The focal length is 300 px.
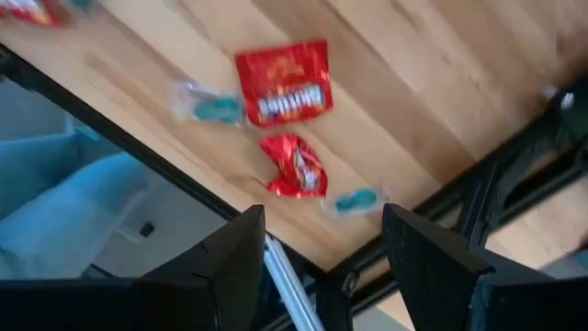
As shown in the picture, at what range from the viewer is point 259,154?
0.316m

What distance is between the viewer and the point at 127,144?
318mm

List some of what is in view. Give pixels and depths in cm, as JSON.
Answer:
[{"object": "big red packet", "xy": [282, 82], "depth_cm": 27.0}]

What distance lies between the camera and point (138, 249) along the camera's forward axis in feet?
4.986

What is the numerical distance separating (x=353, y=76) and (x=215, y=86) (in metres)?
0.131

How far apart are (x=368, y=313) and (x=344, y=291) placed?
0.097m

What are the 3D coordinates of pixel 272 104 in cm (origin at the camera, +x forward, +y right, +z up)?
(27.7, -2.6, 5.7)

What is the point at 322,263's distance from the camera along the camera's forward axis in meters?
0.387

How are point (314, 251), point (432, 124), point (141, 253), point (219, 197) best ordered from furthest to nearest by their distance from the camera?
point (141, 253) > point (314, 251) > point (219, 197) > point (432, 124)

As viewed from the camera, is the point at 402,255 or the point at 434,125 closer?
the point at 402,255

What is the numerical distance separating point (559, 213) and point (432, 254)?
36.9 centimetres

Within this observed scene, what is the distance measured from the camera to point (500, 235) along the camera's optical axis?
351 millimetres

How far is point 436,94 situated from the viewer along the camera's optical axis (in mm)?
278

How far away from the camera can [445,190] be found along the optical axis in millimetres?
321

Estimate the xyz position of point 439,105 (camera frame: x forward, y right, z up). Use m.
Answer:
(0.282, 0.133, 0.057)

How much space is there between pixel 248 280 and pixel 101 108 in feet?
0.991

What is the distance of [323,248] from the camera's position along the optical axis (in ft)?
1.230

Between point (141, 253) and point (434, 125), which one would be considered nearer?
point (434, 125)
